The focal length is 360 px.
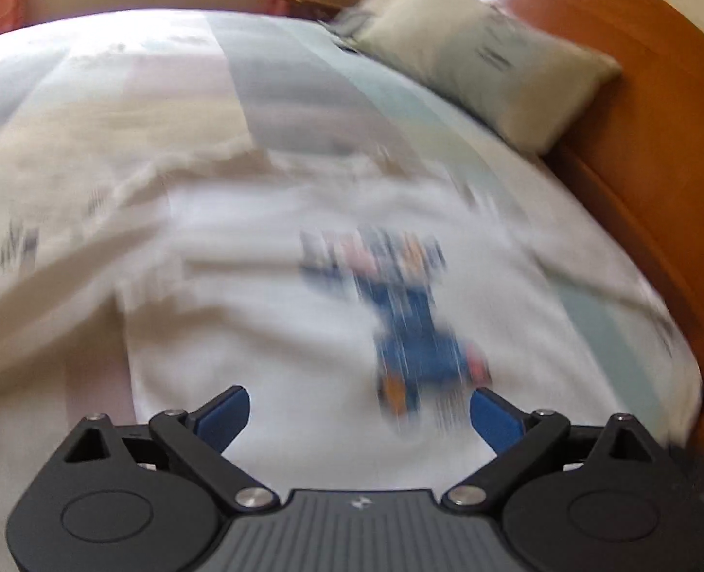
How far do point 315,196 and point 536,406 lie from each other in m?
0.278

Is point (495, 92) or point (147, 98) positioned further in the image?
point (495, 92)

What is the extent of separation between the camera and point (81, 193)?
251 millimetres

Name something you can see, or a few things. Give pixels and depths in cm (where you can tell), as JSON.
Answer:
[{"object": "white long-sleeved shirt", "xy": [277, 288], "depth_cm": 25.3}, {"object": "wooden headboard", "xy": [665, 138]}, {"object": "pillow", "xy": [481, 69], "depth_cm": 69.5}]

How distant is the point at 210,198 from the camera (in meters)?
0.294

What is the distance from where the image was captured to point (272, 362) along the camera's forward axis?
0.214m

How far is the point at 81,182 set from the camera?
258mm

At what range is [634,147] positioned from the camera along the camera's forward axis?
591 millimetres

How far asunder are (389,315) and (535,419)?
0.604 feet

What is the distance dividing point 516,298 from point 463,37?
731 mm

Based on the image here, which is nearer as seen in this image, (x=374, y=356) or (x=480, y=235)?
(x=374, y=356)

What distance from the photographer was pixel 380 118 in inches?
21.65

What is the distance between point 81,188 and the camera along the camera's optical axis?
0.254 m

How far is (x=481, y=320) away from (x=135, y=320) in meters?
0.270

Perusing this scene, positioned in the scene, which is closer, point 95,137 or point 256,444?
point 256,444

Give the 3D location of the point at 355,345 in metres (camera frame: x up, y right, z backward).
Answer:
(-0.040, 0.002, -0.241)

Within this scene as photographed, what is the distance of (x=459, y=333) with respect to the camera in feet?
0.930

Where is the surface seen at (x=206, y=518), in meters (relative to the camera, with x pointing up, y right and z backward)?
(-0.040, -0.026, -0.050)
